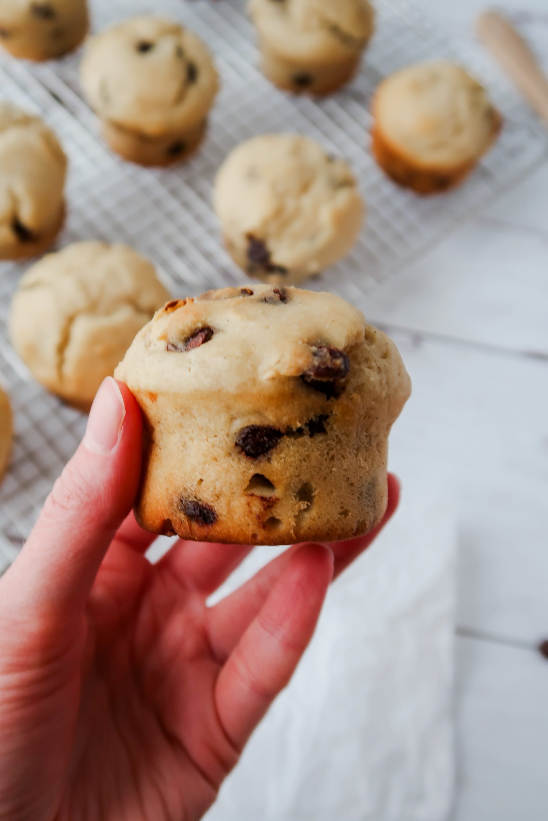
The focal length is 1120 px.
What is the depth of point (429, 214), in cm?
48.6
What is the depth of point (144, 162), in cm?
46.9
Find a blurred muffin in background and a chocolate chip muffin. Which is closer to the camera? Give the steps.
Blurred muffin in background: pixel (81, 314), depth ≈ 40.2 cm
Chocolate chip muffin: pixel (263, 415), depth ≈ 26.2 cm
Depths: 26.2 < 40.2
Closer to the camera: chocolate chip muffin
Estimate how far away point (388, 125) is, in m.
0.467
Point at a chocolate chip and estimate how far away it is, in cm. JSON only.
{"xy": [327, 371], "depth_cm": 25.5}
